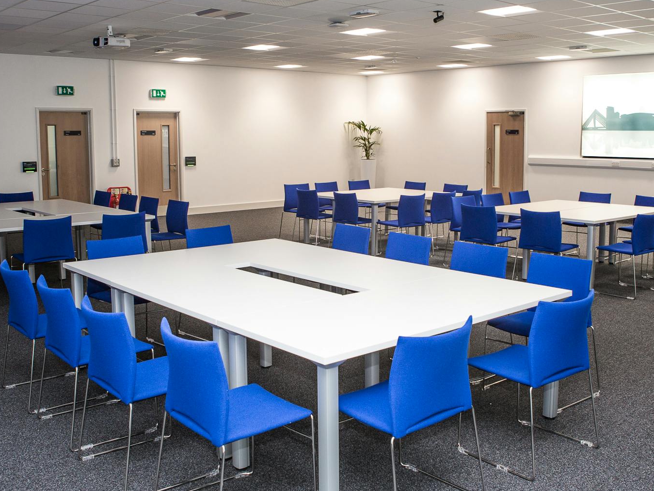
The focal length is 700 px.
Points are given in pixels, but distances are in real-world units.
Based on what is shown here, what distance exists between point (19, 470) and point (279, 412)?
1.53 metres

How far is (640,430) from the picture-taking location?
4.01 meters

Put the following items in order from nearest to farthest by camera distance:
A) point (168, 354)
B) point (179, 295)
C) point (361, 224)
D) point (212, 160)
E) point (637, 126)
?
point (168, 354)
point (179, 295)
point (361, 224)
point (637, 126)
point (212, 160)

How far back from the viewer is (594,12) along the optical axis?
8239 mm

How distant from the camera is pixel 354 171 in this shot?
17645 millimetres

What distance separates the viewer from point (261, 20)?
29.1ft

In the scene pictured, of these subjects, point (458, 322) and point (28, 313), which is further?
point (28, 313)

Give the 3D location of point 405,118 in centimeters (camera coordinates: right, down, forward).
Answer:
(186, -302, 1673)

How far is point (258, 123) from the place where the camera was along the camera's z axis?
1566 cm

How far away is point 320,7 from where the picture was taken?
26.0 feet

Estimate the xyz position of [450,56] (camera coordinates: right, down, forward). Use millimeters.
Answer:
(2279, -3490, 12973)

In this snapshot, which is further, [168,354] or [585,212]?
[585,212]

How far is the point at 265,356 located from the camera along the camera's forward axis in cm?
519

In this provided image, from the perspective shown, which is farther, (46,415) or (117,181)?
(117,181)

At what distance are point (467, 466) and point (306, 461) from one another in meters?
0.84

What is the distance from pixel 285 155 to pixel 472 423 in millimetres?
12640

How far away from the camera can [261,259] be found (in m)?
5.26

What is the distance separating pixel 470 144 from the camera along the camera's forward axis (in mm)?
15428

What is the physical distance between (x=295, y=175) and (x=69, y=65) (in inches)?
219

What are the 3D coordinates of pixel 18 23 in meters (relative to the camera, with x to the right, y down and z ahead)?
(-3.85, -2.77, 8.89)

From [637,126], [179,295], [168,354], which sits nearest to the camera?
[168,354]

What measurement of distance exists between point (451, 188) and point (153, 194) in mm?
6433

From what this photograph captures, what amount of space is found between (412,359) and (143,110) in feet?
39.9
